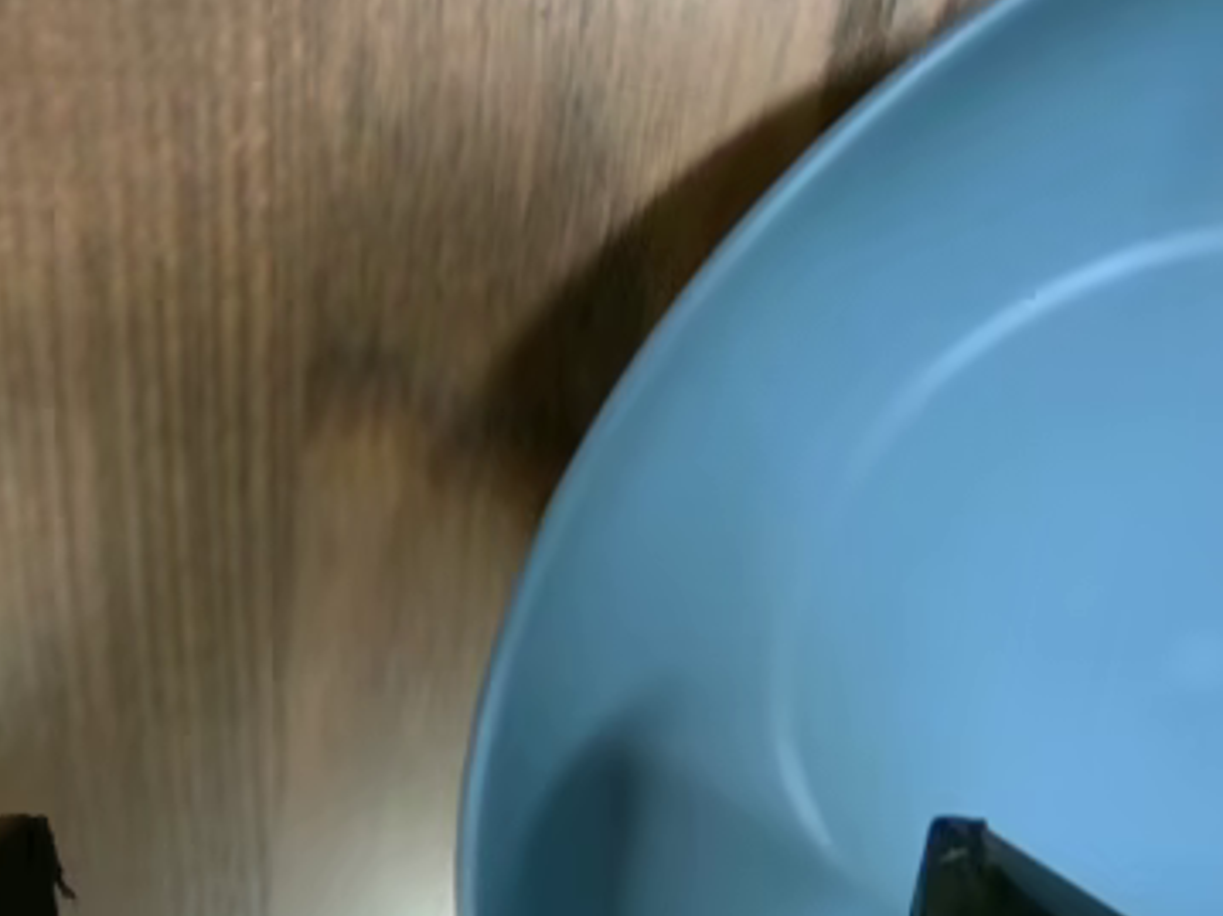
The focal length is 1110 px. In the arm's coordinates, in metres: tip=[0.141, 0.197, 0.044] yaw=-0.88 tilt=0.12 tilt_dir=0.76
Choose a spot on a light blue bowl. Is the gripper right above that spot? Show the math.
Light blue bowl: at (1061, 529)
Going straight down, the gripper lands at: (492, 587)
Gap right in the image ≈ 0.074 m
Gap up in the image ≈ 0.010 m
Image right, in the arm's axes = (cos(yaw), sin(yaw)) = (cos(-0.88), sin(-0.88)) = (0.637, -0.771)
Image up, in the arm's axes = (-sin(yaw), cos(yaw)) = (0.771, 0.637)
Move = gap right × image right + gap up × image up = 0.074 × (0.637, -0.771) + 0.010 × (0.771, 0.637) = (0.055, -0.051) m
Target = tip + move = (0.141, 0.197) + (0.055, -0.051) = (0.196, 0.146) m
Length of the move = √(0.055² + (-0.051)²) = 0.075 m
Lined up (within 0.02 m)? 0.075 ≥ 0.02, so no
